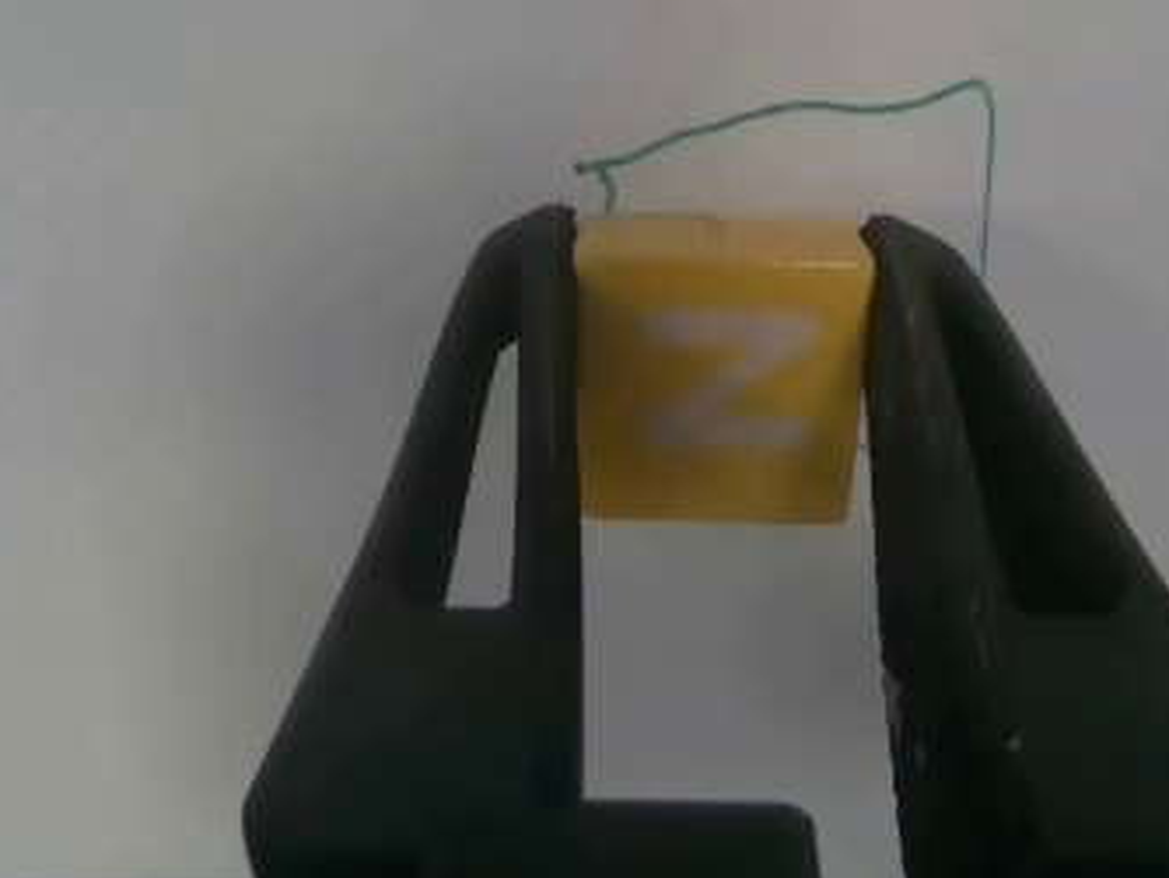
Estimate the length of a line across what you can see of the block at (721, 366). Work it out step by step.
Physical span ≈ 3.3 cm
Opposite edges: (718, 518), (725, 217)
Apparent span = √((725 - 718)² + (518 - 217)²) = 301 px
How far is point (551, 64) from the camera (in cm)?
13.5
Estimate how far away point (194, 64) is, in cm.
13.3
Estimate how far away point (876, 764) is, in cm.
18.3
